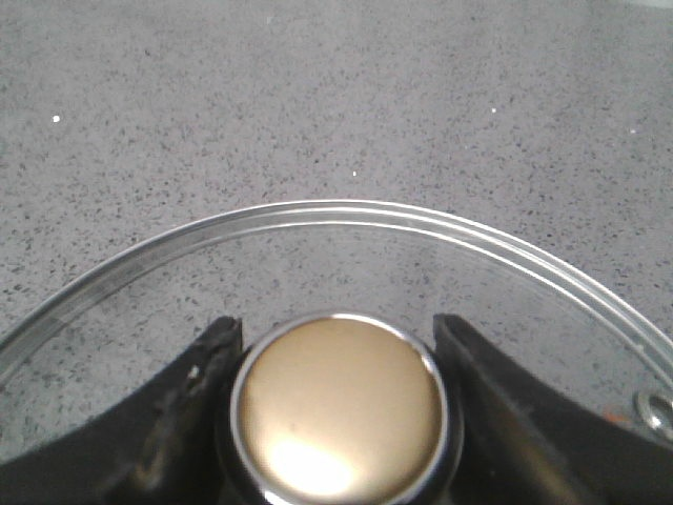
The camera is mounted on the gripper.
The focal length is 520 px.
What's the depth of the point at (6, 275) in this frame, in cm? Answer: Around 21.6 cm.
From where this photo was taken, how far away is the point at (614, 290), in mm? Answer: Around 214 mm.
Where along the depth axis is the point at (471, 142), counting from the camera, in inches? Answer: Around 11.6 in.
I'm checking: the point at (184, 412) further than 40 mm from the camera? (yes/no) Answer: Yes.
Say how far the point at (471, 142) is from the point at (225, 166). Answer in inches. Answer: Around 5.4 in.
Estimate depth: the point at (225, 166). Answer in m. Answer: Around 0.274 m.
